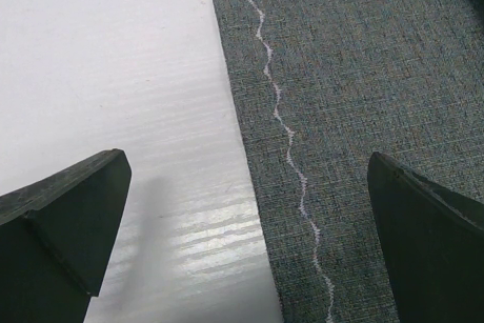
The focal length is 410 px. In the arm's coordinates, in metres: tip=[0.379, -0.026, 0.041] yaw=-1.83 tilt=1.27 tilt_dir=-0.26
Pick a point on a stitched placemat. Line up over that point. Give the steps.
Stitched placemat: pixel (363, 43)
Going straight down, the gripper lands at: (248, 179)
Error right in the picture ~ 0.056 m
Error up in the picture ~ 0.067 m
Picture right, in the arm's axes = (cos(yaw), sin(yaw)) = (cos(-1.83), sin(-1.83)) = (-0.256, -0.967)
Picture up, in the arm's axes = (-sin(yaw), cos(yaw)) = (0.967, -0.256)
Move = error right * picture right + error up * picture up = 0.056 * (-0.256, -0.967) + 0.067 * (0.967, -0.256) = (0.050, -0.071) m
New position = tip + move = (0.379, -0.026) + (0.050, -0.071) = (0.429, -0.097) m
Distance to move = sqrt(0.050**2 + (-0.071)**2) = 0.087 m
Already lined up (within 0.02 m)? 0.087 >= 0.02, so no
